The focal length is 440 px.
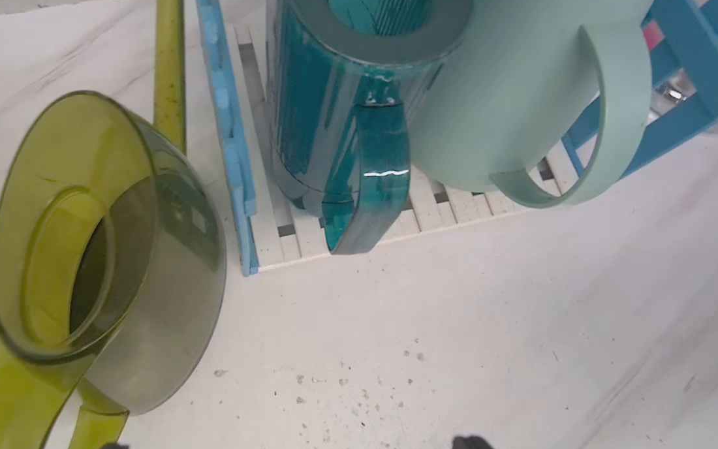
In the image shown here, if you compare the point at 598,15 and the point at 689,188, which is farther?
the point at 689,188

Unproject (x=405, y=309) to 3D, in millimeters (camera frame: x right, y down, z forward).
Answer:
(31, 58, 343)

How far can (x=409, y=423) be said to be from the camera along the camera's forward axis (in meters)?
0.321

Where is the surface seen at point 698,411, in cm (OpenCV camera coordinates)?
(23.6, 12.5, 37.7)

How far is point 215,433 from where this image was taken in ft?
0.940

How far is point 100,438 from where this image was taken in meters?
0.250

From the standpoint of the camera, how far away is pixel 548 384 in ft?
1.163

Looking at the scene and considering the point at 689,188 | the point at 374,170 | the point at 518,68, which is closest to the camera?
the point at 374,170

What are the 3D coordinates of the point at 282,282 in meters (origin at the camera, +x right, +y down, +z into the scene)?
(-0.058, 0.041, 0.324)

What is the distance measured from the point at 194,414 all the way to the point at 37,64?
30.0 cm

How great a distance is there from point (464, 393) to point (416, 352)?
0.134ft

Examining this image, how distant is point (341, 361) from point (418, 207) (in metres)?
0.122

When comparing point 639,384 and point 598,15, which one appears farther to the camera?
point 639,384

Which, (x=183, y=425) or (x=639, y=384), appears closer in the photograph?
(x=183, y=425)

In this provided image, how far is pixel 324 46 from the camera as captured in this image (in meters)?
0.166

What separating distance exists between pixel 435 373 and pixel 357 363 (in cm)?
5.6

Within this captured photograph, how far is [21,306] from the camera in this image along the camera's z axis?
169 mm

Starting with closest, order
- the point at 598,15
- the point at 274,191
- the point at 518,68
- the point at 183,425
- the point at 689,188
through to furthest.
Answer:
the point at 598,15, the point at 518,68, the point at 183,425, the point at 274,191, the point at 689,188

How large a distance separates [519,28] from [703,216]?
0.938 feet

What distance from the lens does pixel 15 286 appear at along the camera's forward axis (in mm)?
170

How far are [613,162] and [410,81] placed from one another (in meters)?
0.128

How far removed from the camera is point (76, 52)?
33.5cm

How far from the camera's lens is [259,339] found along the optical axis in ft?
1.017
